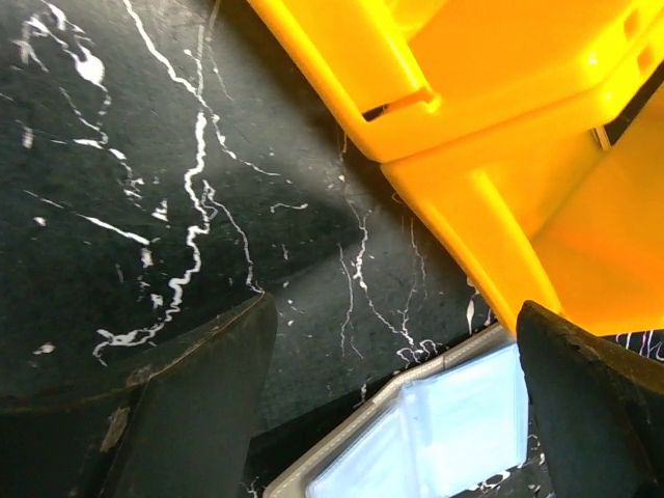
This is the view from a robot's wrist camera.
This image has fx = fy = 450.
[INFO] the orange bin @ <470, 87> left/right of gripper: right
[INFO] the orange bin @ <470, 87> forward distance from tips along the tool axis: 3 cm
